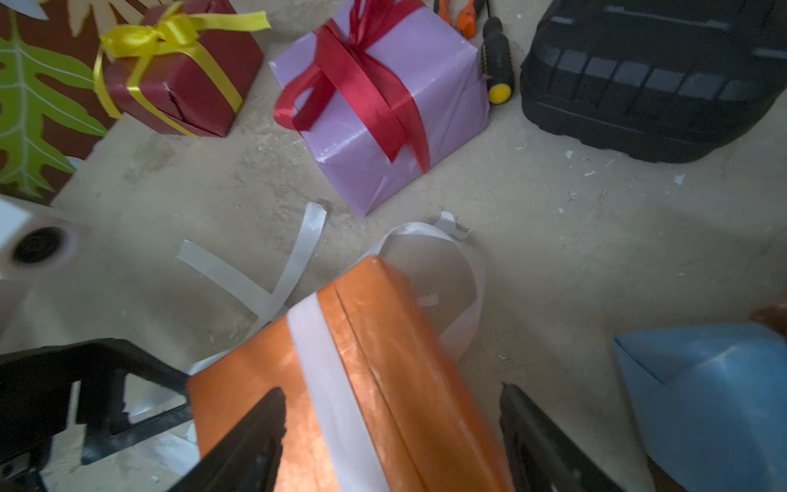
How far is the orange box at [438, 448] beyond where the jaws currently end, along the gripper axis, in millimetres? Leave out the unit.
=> 7
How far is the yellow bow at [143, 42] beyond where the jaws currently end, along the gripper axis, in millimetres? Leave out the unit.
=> 311
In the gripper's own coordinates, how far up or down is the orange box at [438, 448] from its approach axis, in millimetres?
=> 36 down
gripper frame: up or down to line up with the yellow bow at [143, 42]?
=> up
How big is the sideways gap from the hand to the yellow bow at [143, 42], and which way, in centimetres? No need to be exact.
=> 29 to the left
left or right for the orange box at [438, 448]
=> right
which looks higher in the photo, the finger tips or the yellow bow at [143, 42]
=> the yellow bow at [143, 42]
